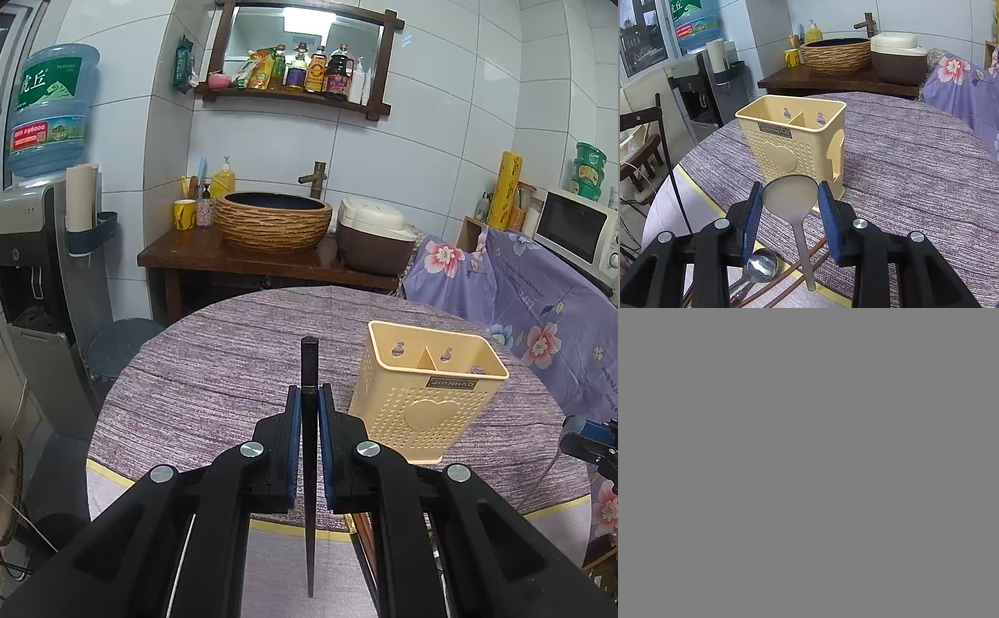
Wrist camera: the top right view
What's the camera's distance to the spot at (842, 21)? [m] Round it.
0.98 m
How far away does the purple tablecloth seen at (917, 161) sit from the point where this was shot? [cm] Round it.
34 cm
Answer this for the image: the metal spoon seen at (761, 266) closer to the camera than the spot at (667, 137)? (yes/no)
yes
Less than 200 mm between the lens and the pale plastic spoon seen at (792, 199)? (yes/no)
yes
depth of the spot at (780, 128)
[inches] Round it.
9 in
